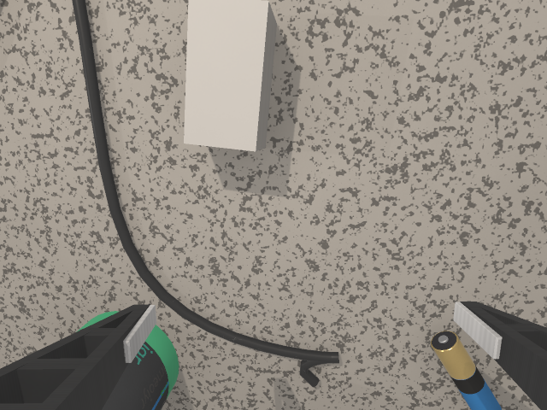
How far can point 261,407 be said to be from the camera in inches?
8.08

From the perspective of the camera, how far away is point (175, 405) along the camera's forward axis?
0.699 feet

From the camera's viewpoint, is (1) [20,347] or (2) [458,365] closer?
(2) [458,365]

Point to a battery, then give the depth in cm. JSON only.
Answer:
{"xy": [463, 371], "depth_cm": 16.7}

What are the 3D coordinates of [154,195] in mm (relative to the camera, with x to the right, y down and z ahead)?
(-66, -5, 181)

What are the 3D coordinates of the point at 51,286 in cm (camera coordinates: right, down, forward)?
(-13.9, 5.1, 20.3)

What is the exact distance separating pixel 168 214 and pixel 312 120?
9.4cm

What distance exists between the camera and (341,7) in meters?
0.15

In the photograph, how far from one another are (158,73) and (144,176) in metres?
0.05

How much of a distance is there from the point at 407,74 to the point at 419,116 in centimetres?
2.0

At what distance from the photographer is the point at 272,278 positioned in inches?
7.23

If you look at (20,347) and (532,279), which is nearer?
(532,279)

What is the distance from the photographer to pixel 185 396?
0.21 meters

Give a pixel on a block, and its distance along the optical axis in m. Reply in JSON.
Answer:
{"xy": [229, 73], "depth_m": 0.133}

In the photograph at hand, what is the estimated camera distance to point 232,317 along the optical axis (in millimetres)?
193

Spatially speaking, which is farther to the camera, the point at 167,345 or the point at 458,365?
the point at 167,345

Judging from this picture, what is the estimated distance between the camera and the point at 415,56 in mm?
149

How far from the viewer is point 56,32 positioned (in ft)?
0.55

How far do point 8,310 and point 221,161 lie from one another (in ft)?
0.58
